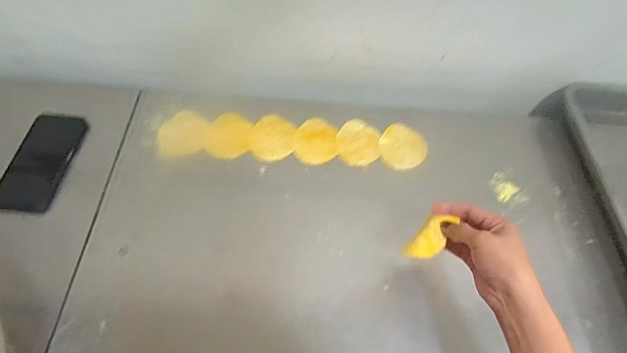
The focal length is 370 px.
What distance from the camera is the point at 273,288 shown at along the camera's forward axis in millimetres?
485

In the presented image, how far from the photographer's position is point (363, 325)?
0.468 meters

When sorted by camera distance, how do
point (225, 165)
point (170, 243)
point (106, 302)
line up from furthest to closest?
point (225, 165) > point (170, 243) > point (106, 302)

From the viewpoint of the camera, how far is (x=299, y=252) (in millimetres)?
509

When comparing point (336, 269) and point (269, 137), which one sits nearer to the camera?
point (336, 269)

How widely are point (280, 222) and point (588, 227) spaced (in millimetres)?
465

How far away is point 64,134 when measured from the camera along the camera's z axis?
1.864 ft

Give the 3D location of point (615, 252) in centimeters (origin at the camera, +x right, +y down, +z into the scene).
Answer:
(44.1, 11.1, 53.6)

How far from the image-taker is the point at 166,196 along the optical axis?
534 mm

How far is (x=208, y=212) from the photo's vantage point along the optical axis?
0.528 m

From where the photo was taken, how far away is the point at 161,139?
584 millimetres

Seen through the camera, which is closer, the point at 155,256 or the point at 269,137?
the point at 155,256

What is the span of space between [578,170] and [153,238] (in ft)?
2.229

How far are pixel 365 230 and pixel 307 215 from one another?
88 mm

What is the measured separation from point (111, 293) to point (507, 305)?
17.69 inches

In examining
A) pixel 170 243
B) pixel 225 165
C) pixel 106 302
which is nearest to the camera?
pixel 106 302

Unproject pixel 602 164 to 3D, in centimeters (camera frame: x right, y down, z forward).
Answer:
(43.2, -1.8, 54.8)

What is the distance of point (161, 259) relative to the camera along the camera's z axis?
0.491 m

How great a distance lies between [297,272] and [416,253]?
6.61 inches

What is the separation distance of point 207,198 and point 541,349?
0.432 m

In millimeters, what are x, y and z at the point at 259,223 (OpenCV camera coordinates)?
(-77, 67, 526)

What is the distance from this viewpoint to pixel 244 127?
60.1 cm

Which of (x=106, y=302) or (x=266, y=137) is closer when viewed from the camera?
(x=106, y=302)
